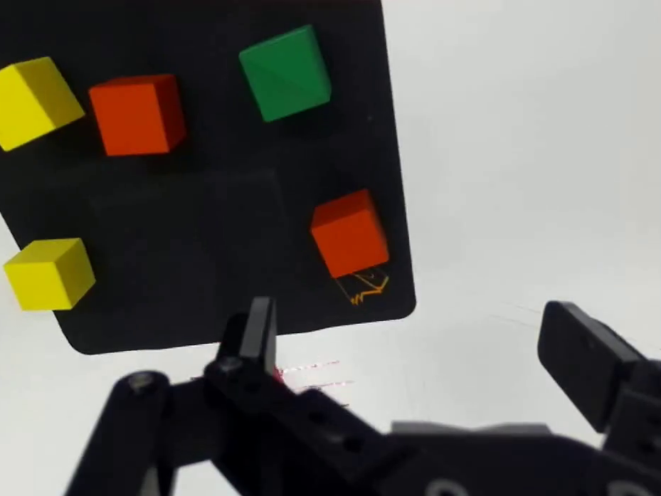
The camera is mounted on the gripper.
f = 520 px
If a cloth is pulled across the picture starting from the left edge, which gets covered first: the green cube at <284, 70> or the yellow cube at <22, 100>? the yellow cube
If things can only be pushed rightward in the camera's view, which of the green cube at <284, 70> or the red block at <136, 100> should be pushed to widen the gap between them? the green cube
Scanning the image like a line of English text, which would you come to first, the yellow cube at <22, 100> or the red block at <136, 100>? the yellow cube
